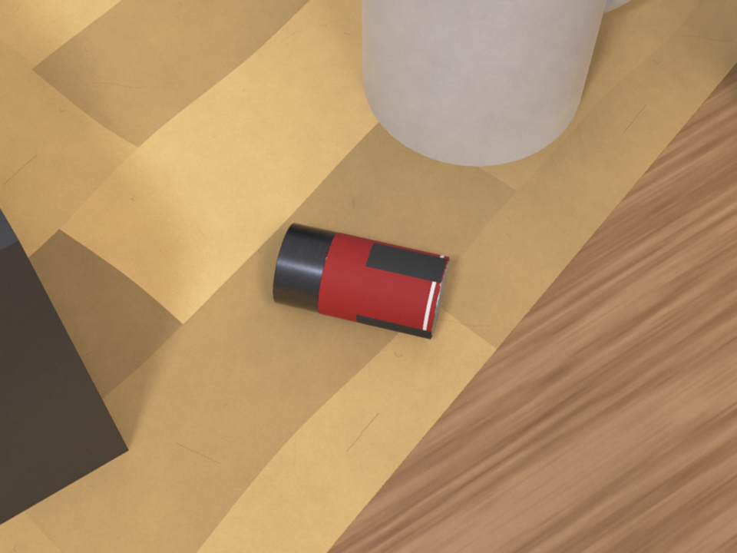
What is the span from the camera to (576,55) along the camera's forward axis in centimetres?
35.1

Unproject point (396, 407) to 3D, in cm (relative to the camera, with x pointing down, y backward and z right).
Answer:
(4.0, -33.9, 0.8)

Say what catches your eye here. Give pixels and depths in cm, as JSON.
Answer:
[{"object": "battery", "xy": [360, 279], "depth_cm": 33.3}]

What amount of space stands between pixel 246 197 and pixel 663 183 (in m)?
0.14

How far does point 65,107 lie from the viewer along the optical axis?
395mm

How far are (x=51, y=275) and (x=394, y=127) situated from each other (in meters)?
0.12

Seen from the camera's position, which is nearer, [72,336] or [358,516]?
[358,516]

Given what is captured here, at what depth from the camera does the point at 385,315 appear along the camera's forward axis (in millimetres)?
335

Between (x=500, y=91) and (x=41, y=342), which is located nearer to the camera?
(x=41, y=342)

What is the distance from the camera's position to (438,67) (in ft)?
1.12

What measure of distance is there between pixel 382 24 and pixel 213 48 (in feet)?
0.28

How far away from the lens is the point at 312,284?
33.5 centimetres

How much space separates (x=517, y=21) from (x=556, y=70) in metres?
0.03

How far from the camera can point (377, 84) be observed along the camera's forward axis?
1.233ft

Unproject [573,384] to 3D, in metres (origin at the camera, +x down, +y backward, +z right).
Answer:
(0.033, -0.344, 0.063)

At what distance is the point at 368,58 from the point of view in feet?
1.23

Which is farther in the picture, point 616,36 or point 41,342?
point 616,36

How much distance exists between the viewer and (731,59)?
40.6 cm
